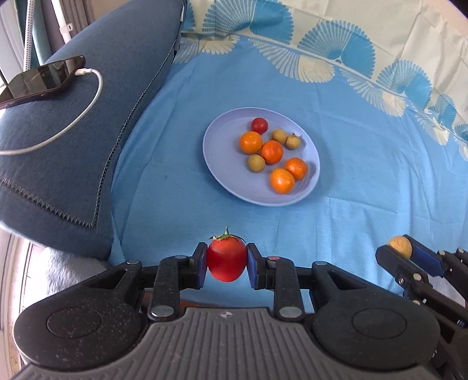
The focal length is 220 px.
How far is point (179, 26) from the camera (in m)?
0.442
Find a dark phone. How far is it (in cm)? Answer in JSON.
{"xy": [59, 75], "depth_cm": 17.7}
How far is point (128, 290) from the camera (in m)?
0.070
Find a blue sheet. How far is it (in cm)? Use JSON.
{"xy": [389, 180], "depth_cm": 37.4}
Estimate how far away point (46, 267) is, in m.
0.183
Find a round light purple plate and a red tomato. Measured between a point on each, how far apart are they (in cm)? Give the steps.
Round light purple plate: at (226, 161), depth ≈ 33.5 cm
Red tomato: at (226, 253), depth ≈ 13.1 cm
Difference in the image plane ≈ 8.9 cm
Depth difference = 33.5 - 13.1 = 20.4 cm
Distance = √(difference in the image plane² + depth difference²) = √(8.9² + 20.4²) = 22.3 cm
